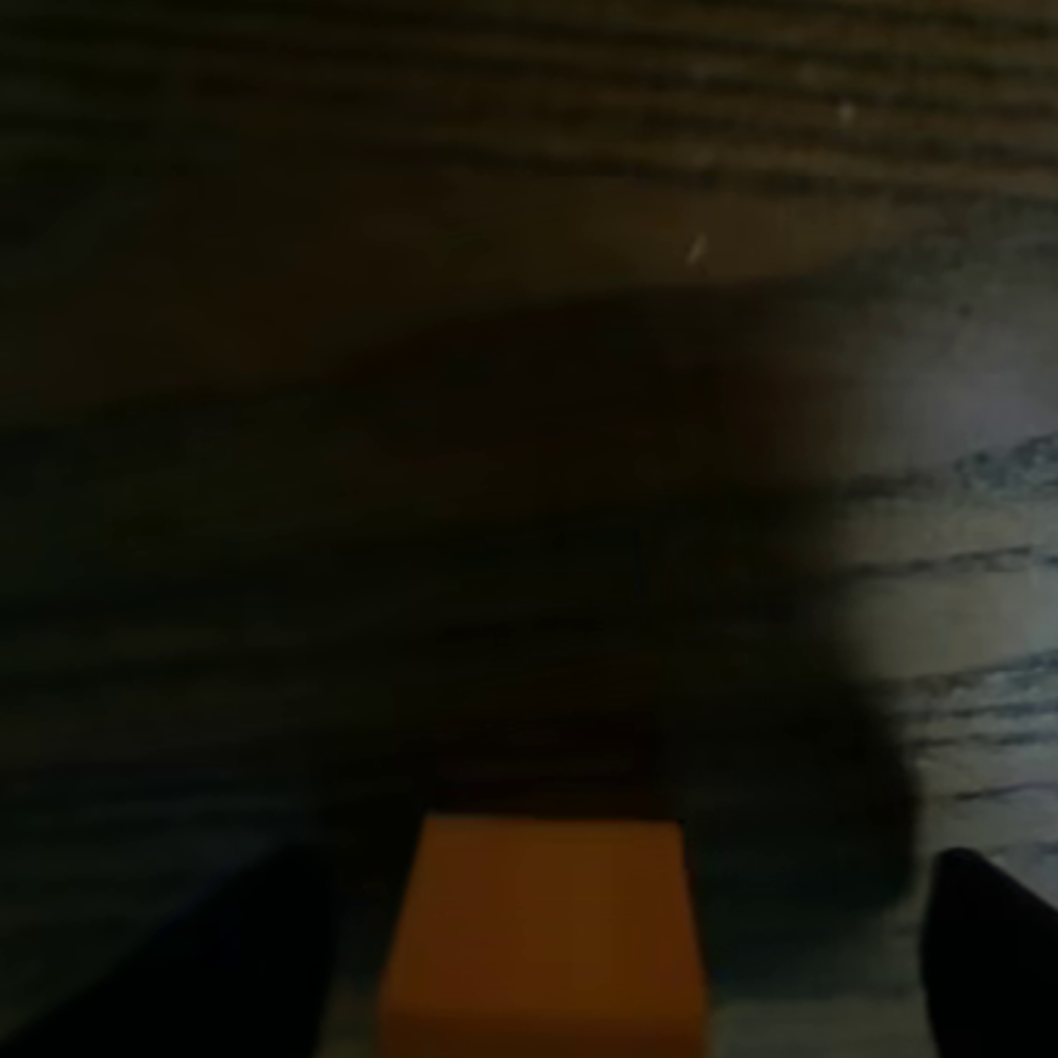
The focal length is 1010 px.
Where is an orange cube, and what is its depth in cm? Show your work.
Pixel: (542, 994)
Endpoints: (394, 954), (697, 954)
Span in pixels = 697 - 394 = 303 px
Real span ~ 2.4 cm
Depth = focal length * real span / span in pixels = 1010 * 2.4 / 303 = 8.0 cm
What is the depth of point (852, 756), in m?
0.097
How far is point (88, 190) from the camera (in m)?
0.081
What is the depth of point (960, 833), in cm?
10.0
